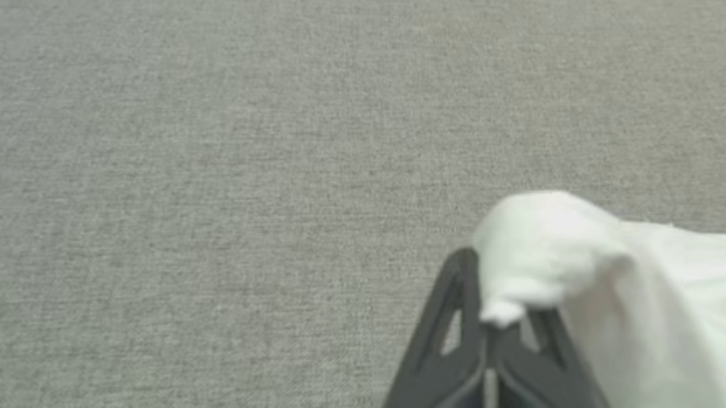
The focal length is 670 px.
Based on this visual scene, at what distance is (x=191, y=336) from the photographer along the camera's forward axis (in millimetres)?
183

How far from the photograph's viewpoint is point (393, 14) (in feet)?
1.024

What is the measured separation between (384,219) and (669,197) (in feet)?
0.322

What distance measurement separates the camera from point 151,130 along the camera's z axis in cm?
24.5

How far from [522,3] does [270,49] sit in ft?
0.427

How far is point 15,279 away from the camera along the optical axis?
0.199 m

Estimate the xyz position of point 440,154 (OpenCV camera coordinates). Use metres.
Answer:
(0.028, -0.018, 0.234)

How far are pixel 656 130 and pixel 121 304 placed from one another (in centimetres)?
19.4

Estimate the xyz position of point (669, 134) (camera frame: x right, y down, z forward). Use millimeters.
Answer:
(117, -27, 241)

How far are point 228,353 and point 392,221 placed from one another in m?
0.064

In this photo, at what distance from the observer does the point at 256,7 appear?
0.317 meters

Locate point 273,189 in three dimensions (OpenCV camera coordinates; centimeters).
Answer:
(-2.8, -0.5, 22.1)

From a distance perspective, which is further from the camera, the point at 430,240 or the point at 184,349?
the point at 430,240

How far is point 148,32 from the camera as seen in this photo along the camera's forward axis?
29.7 cm

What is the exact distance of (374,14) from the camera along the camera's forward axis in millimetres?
312

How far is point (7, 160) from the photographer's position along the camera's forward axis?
9.26 inches

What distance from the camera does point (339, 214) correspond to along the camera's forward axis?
0.213 m

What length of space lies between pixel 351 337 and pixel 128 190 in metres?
0.091
